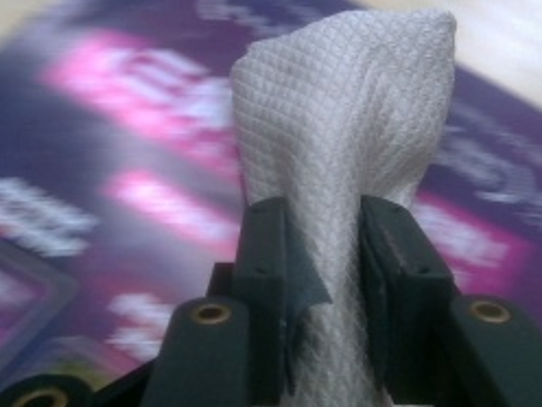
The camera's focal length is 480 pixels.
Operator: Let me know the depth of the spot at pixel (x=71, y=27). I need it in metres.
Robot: 0.147 metres
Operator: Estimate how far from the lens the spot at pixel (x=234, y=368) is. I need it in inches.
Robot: 2.2 inches
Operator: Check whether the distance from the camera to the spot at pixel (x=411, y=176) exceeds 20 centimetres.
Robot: No
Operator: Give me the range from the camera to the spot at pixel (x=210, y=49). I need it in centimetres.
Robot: 14.3 centimetres
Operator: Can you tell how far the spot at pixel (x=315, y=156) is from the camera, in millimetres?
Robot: 89 millimetres
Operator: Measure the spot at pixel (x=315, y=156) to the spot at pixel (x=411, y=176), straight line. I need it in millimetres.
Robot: 40 millimetres
